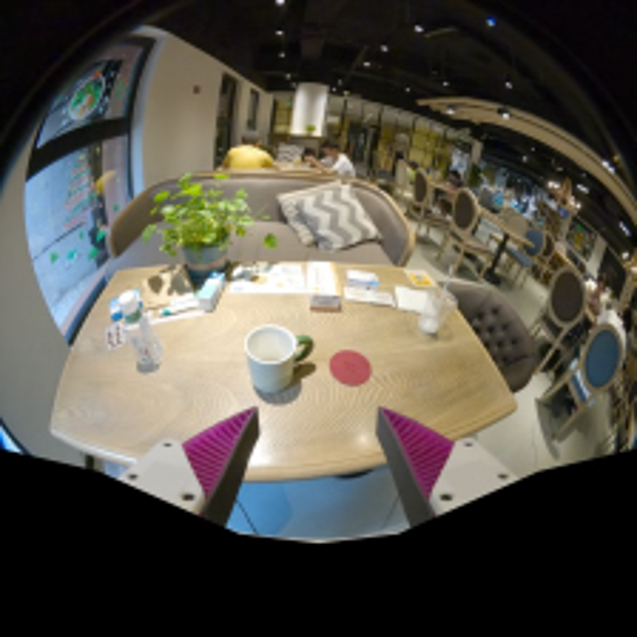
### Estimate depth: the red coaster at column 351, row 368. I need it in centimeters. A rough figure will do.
50 centimeters.

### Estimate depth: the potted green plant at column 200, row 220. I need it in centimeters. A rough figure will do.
53 centimeters.

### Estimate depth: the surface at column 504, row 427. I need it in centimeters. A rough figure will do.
114 centimeters.

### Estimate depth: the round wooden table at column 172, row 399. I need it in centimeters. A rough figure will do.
38 centimeters.

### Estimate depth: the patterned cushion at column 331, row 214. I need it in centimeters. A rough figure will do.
133 centimeters.

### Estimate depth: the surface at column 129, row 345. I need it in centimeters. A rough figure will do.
45 centimeters.

